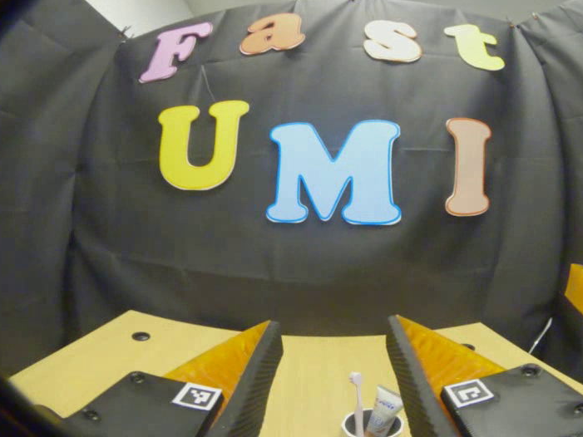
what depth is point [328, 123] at about 61.4 centimeters
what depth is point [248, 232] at about 68.2 centimeters
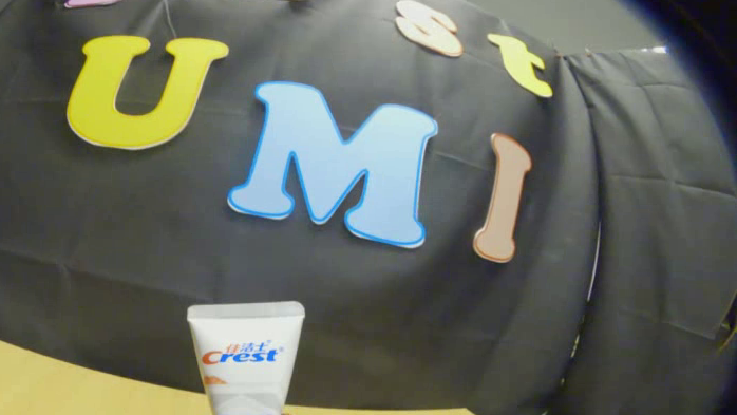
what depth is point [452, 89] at about 78.0 centimeters
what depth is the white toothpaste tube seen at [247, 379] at about 8.1 centimeters
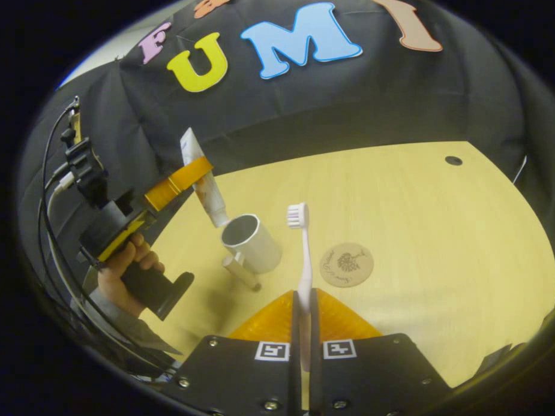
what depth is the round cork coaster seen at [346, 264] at about 28.5 centimeters
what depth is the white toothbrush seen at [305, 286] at about 13.7 centimeters
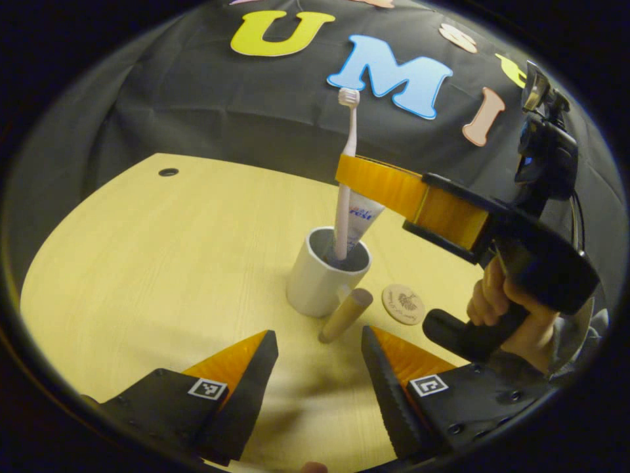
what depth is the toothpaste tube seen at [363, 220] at about 21.0 centimeters
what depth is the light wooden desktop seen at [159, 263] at about 24.8 centimeters
